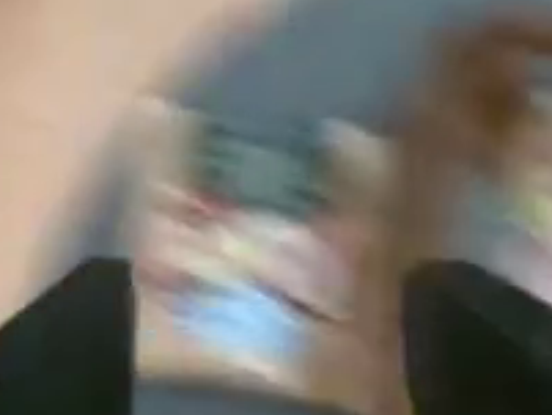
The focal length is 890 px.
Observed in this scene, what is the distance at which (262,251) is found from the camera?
246mm

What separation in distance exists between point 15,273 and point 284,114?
0.089m

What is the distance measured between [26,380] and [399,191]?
19.5 cm

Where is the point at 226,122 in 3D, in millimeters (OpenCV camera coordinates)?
(-15, -25, 258)

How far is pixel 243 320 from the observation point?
238mm

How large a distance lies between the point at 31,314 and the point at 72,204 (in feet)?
0.541

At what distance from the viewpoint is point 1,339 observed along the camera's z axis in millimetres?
78

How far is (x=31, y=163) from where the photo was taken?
247mm

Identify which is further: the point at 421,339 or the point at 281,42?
the point at 281,42

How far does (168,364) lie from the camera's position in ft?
0.766

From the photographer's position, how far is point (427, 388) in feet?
0.330

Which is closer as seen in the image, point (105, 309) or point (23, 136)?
point (105, 309)

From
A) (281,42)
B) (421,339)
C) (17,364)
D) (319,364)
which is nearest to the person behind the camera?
(17,364)

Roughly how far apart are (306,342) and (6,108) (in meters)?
0.107

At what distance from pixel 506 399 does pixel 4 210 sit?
0.187 meters

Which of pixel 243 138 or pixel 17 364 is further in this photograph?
pixel 243 138

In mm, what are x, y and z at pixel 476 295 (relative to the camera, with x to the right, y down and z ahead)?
(20, 9, 96)

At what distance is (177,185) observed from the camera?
0.251 metres

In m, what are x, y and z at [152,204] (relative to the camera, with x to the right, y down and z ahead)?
(-0.035, -0.001, 0.249)

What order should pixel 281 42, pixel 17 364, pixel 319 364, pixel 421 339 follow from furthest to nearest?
pixel 281 42 > pixel 319 364 > pixel 421 339 > pixel 17 364

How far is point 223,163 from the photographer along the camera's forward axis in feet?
0.830

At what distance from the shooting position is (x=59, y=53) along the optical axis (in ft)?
0.851

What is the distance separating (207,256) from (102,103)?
0.181 ft
